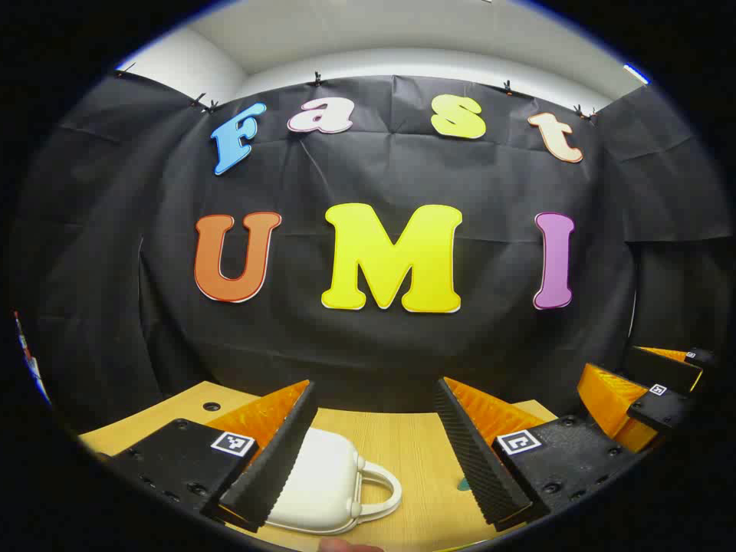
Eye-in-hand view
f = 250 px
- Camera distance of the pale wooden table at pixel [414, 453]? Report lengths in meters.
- 0.383 m, roughly.
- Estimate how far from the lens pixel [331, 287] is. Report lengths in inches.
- Roughly 25.0 in.
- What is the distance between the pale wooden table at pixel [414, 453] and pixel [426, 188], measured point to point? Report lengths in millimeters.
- Close to 763 mm.
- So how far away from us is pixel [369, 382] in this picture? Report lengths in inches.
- Maybe 25.0 in.
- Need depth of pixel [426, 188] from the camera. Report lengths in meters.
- Close to 0.646 m.
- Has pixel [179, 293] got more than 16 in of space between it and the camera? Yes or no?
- Yes.
